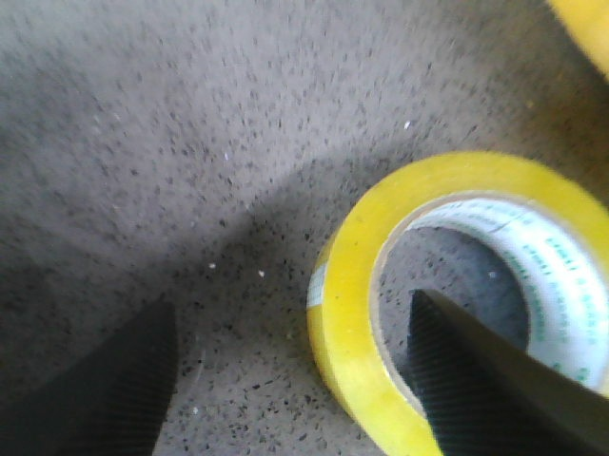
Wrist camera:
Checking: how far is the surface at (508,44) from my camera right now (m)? Depth: 0.241 meters.
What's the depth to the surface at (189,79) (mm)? 224 millimeters or so.
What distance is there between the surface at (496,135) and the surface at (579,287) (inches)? Looks like 3.4 inches.
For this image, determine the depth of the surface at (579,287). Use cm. It's roughly 17.0 centimeters from the lens.
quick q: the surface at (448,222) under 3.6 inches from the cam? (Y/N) N
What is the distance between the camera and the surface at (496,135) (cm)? Roughly 22.7 centimeters.
